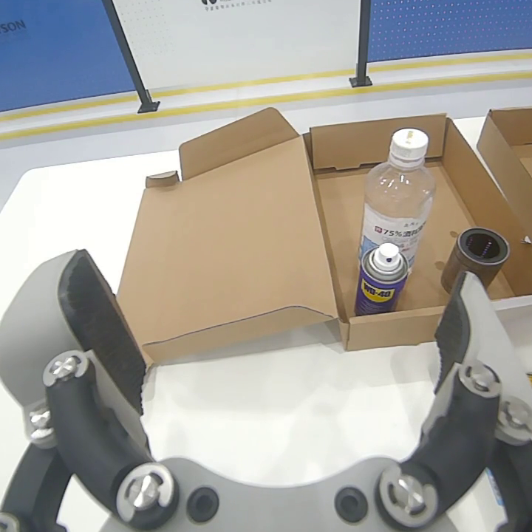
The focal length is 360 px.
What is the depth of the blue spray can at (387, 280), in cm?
32.8
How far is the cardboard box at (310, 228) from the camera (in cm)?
45.9
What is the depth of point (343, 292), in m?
0.423
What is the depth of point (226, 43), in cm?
223.1
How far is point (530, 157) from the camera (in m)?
0.536
